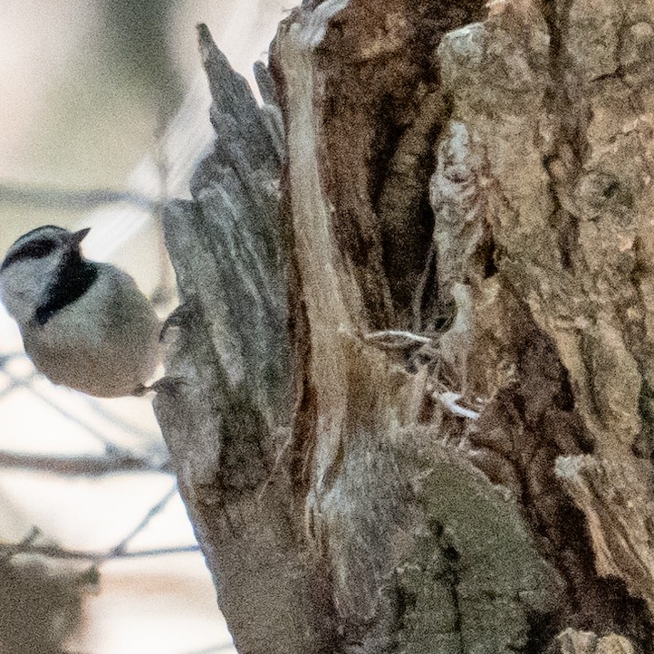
gripper opening for the mountain chickadee at (78, 315) (metres) = 0.065
estimated depth of the mountain chickadee at (78, 315) (metres) = 0.777
the bare branch at (43, 462) distance from lens (metres) = 0.742
